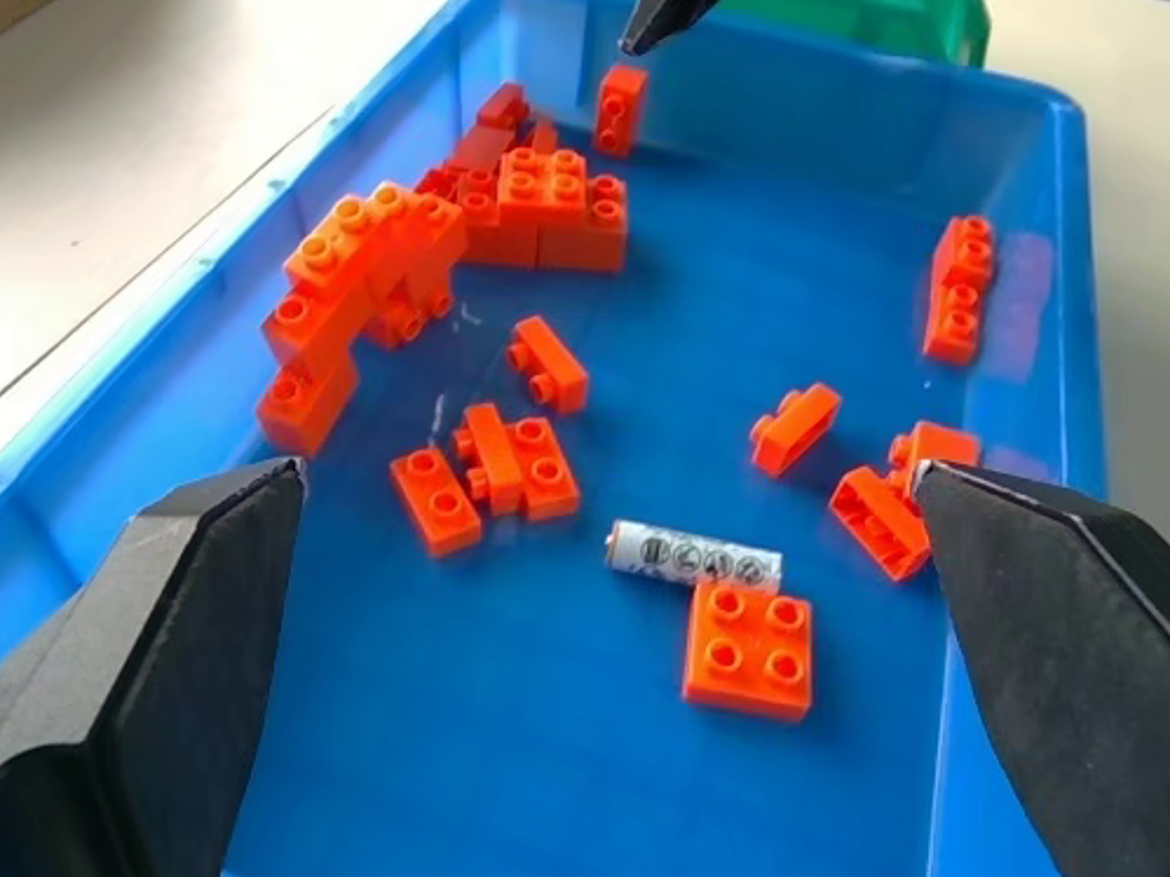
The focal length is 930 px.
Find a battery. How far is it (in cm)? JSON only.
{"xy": [638, 547], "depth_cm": 24.7}
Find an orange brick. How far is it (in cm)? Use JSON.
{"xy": [749, 664], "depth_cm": 22.8}
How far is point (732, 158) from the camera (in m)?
0.384
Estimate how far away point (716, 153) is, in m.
0.385
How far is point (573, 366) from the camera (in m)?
0.283
